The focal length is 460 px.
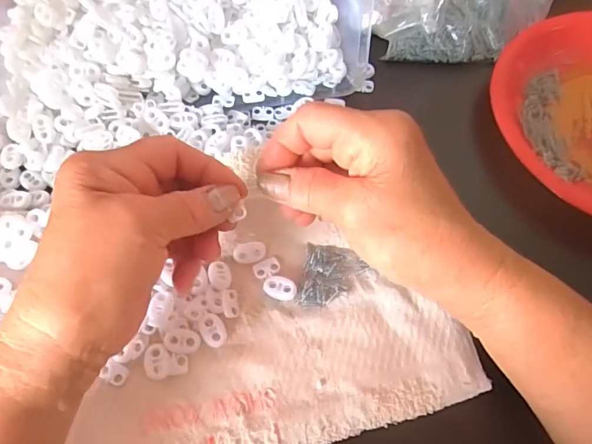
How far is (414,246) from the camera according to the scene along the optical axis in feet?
0.699

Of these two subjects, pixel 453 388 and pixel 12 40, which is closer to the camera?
pixel 453 388

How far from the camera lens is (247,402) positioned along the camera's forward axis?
10.91 inches

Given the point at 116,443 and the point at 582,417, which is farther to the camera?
the point at 116,443

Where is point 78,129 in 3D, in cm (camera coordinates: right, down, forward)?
(-16.7, -7.1, 35.7)

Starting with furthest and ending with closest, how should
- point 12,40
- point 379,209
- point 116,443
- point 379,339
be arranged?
point 12,40 → point 379,339 → point 116,443 → point 379,209

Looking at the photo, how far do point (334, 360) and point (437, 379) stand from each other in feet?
0.207

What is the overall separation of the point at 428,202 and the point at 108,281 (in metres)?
0.143

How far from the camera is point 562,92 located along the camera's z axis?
402 millimetres

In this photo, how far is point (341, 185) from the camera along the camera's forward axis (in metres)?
0.223

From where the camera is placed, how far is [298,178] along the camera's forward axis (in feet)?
0.810

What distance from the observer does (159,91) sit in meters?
0.380

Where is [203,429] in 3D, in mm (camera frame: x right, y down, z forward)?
(-54, 121, 270)

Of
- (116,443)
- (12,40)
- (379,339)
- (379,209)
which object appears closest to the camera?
(379,209)

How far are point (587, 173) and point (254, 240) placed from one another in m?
0.266

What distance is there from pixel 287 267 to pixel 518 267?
15.1 centimetres

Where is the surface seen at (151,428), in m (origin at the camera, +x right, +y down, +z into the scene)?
(-0.083, 0.119, 0.267)

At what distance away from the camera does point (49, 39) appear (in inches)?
14.39

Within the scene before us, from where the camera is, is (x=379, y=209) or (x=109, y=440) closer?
(x=379, y=209)

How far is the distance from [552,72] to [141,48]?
35.4 centimetres

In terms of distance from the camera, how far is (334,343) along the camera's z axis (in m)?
0.296

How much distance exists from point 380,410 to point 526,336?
0.326 feet

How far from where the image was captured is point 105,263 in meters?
0.192
